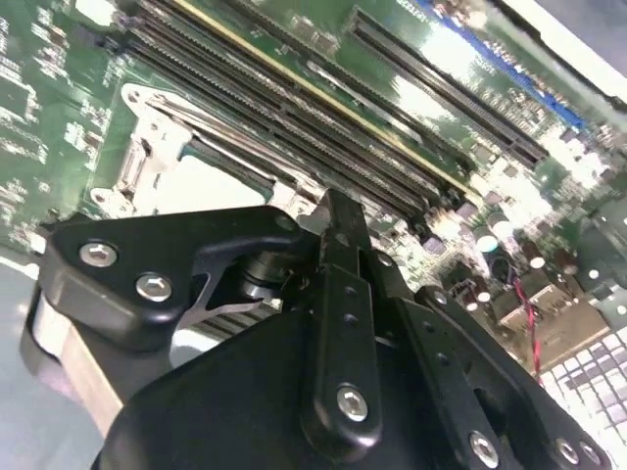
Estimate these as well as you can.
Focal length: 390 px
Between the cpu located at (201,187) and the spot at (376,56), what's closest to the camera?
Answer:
The spot at (376,56).
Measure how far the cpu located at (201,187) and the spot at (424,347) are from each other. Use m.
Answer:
Roughly 0.122 metres.
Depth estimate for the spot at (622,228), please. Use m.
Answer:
Roughly 0.157 metres.
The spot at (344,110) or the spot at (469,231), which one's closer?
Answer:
The spot at (344,110).
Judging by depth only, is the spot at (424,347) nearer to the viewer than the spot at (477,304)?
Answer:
Yes.
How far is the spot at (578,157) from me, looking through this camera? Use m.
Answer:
Roughly 0.157 metres.
